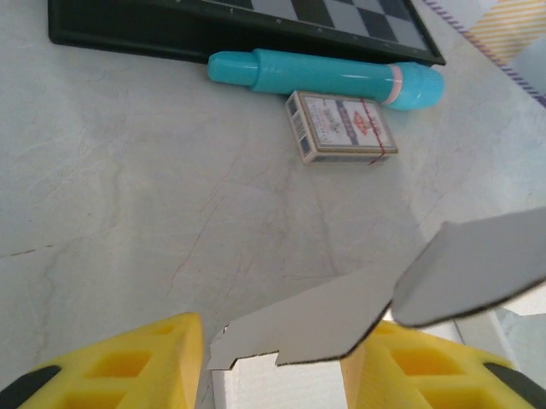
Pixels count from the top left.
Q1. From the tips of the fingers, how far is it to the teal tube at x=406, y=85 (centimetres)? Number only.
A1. 29.3

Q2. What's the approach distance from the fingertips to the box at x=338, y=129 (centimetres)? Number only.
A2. 20.3

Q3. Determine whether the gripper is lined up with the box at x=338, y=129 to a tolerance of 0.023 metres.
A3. No.

